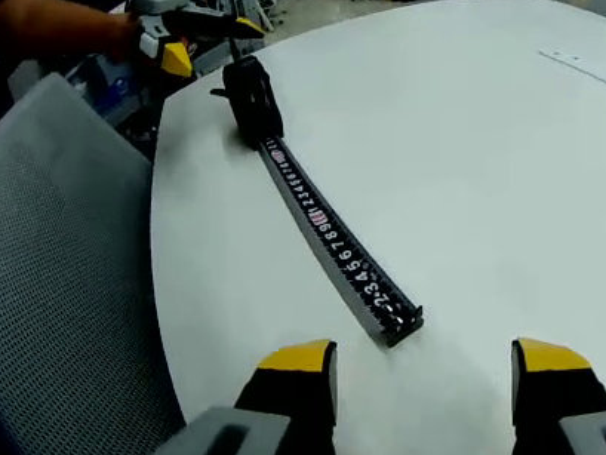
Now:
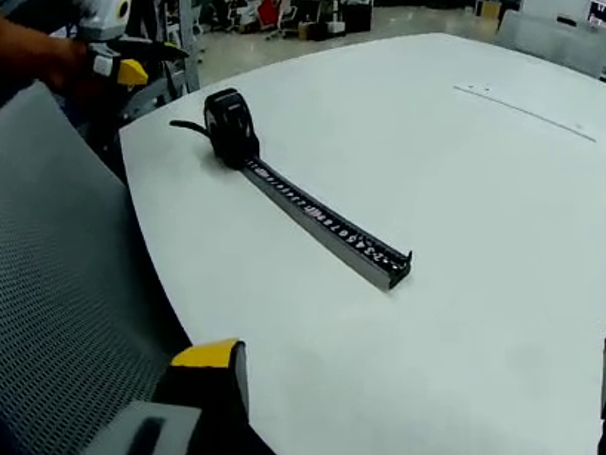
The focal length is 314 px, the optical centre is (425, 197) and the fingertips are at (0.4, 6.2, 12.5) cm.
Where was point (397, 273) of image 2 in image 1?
[400, 324]
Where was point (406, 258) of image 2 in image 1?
[416, 306]
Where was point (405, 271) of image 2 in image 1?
[413, 327]
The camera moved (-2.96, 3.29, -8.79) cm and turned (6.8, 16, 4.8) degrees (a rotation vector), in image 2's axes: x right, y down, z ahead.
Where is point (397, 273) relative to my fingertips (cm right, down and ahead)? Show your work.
Match in image 1: (400, 324)
Lens distortion: small
Without the rotation = (400, 324) rotated by (-6.8, -16, -4.8) degrees = (317, 385)
Disparity in y = 385 - 273 = 112 px
Pixels from centre = 385 - 197 = 188 px
Depth = (focal length * move down - pixels from centre * move ahead) / disparity = (314 * 3.29 - 188 * (-8.79)) / 112 = (1033.06 - (-1652.52)) / 112 = 2685.58 / 112 = 24.0 cm
Right of the camera = (x - centre x) * depth / focal length = (397 - 425) * 24.0 / 314 = -2.1 cm
Down from the camera = (y - centre y) * depth / focal length = (273 - 197) * 24.0 / 314 = 5.8 cm
From the fingertips = (right, down, depth) - fingertips = (-2.1, 5.8, 24.0) - (0.4, 6.2, 12.5) = (-2.5, -0.4, 11.5) cm
Between the fingers? no
